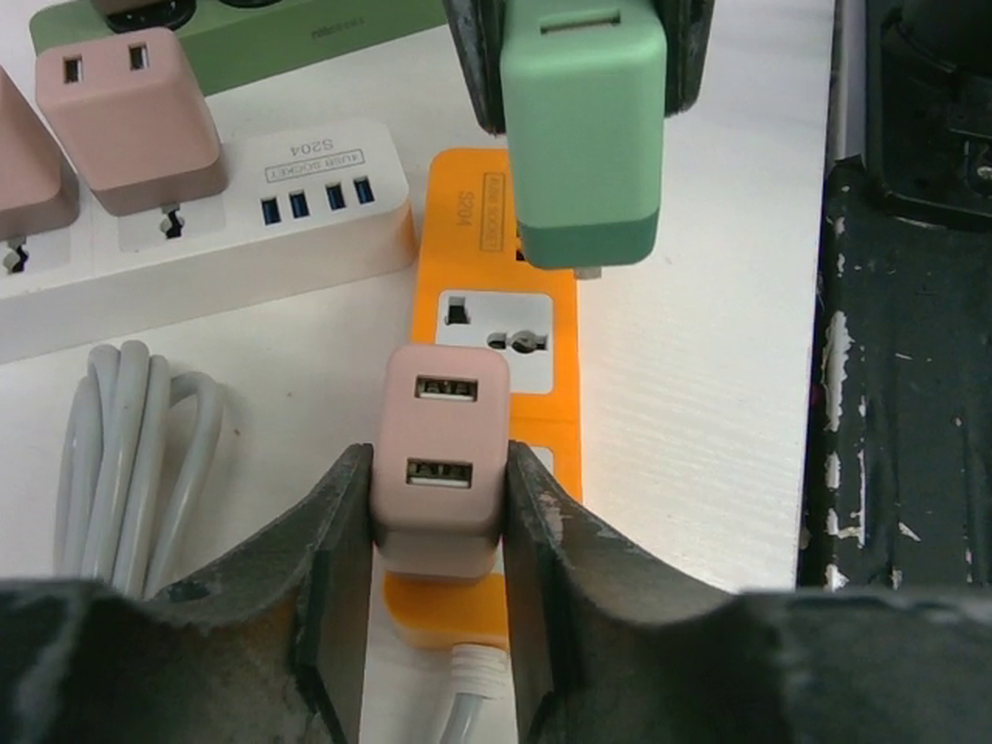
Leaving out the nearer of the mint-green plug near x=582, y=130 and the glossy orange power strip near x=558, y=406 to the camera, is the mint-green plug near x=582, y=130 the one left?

No

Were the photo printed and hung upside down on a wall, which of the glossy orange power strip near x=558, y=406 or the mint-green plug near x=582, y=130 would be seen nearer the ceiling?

The glossy orange power strip

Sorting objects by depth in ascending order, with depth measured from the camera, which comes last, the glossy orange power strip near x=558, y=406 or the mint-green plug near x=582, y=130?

The glossy orange power strip

